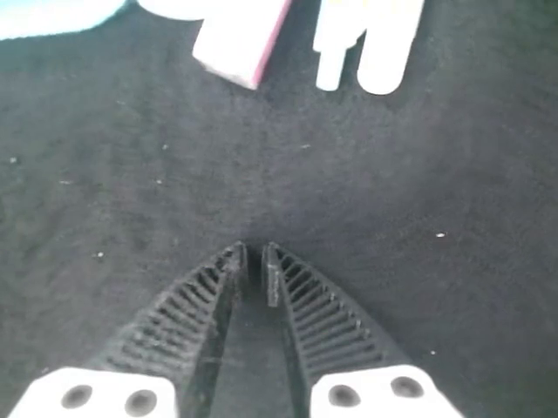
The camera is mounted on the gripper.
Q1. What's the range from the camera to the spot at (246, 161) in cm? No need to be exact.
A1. 12 cm.

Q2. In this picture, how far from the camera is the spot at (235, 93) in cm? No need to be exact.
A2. 12 cm.

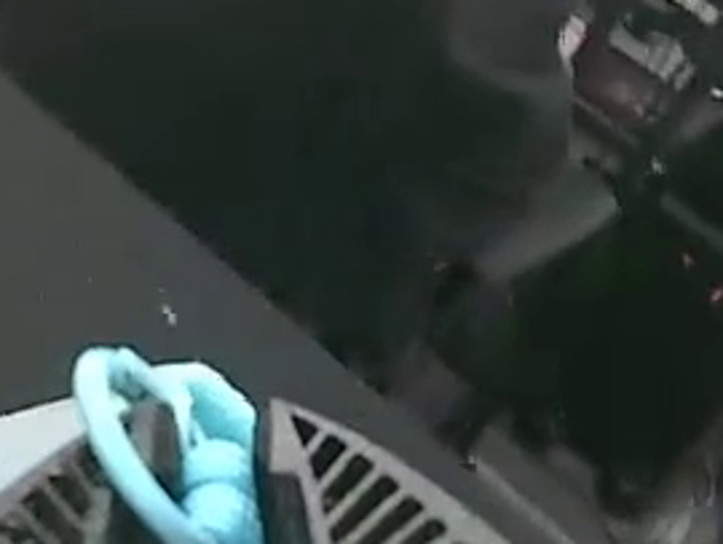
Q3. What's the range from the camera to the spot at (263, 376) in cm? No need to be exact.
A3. 49 cm.

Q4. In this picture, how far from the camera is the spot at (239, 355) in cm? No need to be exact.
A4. 49 cm.

